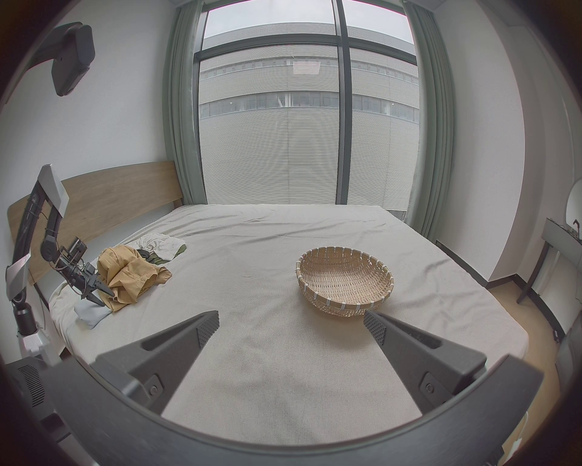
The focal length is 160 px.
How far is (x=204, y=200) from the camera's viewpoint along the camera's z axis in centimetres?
145.9

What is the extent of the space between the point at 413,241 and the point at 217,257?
0.956 meters

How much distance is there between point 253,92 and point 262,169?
2.477 feet

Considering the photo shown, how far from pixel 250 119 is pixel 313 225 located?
1163 mm

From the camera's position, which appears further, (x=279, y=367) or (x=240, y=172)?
(x=240, y=172)

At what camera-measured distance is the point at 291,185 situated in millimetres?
1452

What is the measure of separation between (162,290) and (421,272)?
0.927 meters

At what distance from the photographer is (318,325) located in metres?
0.338

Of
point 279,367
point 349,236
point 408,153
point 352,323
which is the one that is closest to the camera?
point 279,367

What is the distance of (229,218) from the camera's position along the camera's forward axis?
1.044m

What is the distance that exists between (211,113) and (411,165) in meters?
1.983

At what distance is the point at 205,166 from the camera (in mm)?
1395

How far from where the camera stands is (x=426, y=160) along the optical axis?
1.045 meters

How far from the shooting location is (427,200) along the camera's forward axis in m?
1.176

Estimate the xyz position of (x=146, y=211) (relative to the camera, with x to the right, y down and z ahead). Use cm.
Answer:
(-115.4, -17.9, 97.0)

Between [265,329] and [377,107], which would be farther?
[377,107]

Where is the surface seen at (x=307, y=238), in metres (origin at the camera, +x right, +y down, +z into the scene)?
(0.081, 0.023, 0.758)

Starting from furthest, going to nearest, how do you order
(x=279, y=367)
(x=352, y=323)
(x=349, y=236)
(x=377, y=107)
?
(x=377, y=107)
(x=349, y=236)
(x=352, y=323)
(x=279, y=367)

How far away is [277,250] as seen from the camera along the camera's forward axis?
26.01 inches

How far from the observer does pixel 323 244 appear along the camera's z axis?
701mm

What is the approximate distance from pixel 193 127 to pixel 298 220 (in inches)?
52.09

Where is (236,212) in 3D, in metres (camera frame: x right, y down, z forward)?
(-0.415, -0.157, 1.155)
